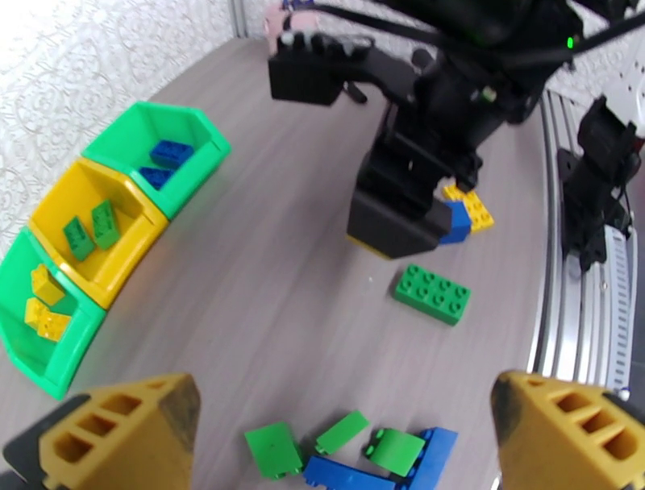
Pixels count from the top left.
Suppose this photo were printed on window glass so it reads correctly from indoors. Seen from indoors, is the blue brick at (323, 471) to the left or right of the green studded plastic brick at (426, 292)?
left

Which direction should the green studded plastic brick at (426, 292) be nudged, right or left, to bring it sideways toward the blue brick at (323, 471) in the picture?
left

Which of the green lego at (346, 429) or the green studded plastic brick at (426, 292) leaves more empty space between itself and the bottom of the image?
the green studded plastic brick

If pixel size alone were used to judge real size, would that method underestimate or overestimate the green studded plastic brick at (426, 292) relative to the blue brick at (323, 471)?
underestimate

